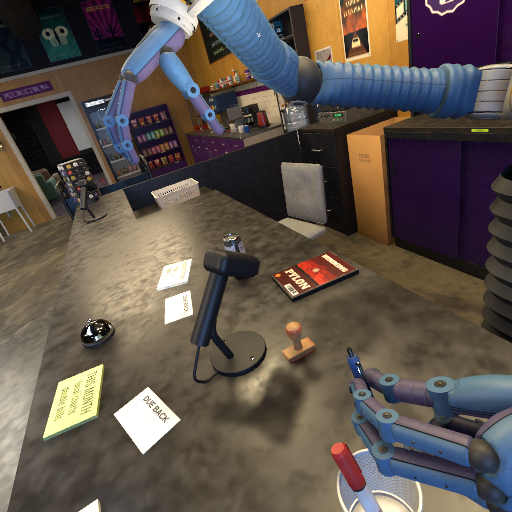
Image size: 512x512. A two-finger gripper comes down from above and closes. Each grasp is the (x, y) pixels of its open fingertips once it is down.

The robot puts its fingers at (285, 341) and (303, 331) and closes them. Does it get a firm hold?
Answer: Yes

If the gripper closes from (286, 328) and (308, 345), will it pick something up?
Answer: Yes

